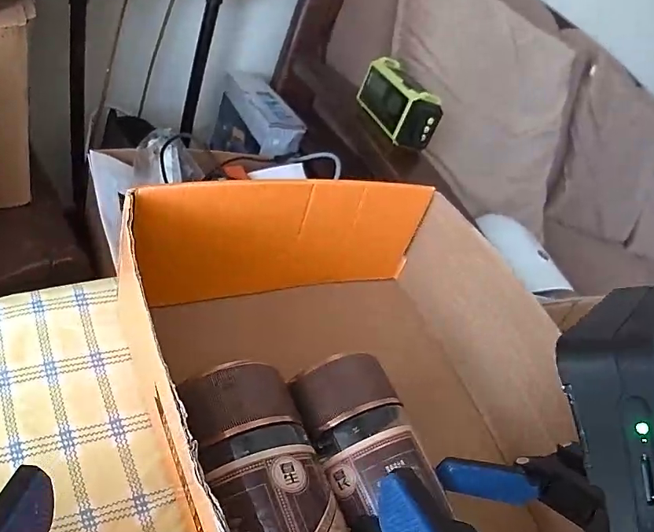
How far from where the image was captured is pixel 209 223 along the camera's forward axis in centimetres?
27.9

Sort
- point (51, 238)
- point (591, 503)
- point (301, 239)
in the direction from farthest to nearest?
point (51, 238)
point (301, 239)
point (591, 503)

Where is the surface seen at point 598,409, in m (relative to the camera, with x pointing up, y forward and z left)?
(-0.032, 0.105, -0.071)

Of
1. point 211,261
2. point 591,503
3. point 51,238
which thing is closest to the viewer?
point 591,503

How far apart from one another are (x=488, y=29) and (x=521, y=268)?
1.520ft

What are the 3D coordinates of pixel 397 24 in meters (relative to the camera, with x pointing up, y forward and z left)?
(0.433, 0.794, -0.145)

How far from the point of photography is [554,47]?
38.18 inches

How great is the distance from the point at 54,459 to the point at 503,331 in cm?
30.6

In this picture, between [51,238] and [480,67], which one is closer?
[51,238]

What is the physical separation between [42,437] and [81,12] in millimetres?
612

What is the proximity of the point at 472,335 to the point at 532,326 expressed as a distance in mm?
54

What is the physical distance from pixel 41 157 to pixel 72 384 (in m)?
0.71

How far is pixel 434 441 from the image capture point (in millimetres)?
313

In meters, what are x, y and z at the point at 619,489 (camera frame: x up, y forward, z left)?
(-0.052, 0.101, -0.081)

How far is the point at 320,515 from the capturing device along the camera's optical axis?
7.11 inches

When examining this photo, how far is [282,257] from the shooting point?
1.098ft

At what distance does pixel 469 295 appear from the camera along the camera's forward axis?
364 mm

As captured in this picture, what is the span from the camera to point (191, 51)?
0.85 metres

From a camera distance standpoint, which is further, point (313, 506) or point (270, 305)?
point (270, 305)

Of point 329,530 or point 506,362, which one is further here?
point 506,362

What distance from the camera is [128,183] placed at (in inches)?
22.56

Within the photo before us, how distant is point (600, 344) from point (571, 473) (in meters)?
0.12

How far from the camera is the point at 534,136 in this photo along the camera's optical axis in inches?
38.30
